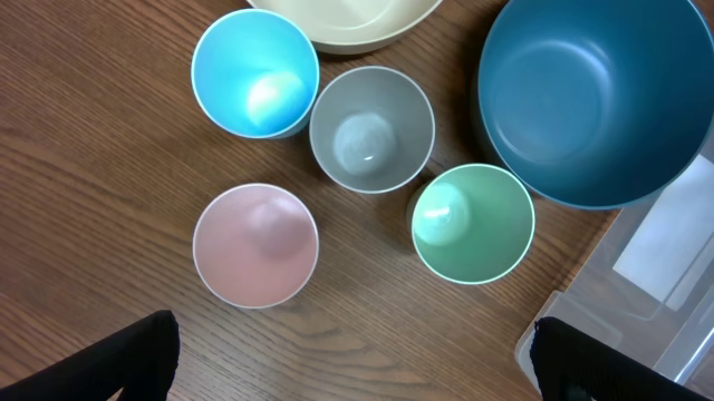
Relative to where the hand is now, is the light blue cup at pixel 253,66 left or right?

Left.

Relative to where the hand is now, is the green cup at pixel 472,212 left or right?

Right.

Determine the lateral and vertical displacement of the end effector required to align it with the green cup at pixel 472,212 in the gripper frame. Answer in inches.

Right: 4 inches, down: 3 inches.

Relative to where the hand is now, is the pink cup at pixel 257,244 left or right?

Left.

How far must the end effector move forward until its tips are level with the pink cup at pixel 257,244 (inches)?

7 inches.

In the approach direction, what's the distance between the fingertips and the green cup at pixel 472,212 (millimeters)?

198 millimeters.

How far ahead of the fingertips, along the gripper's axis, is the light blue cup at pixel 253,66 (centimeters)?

22 centimeters.

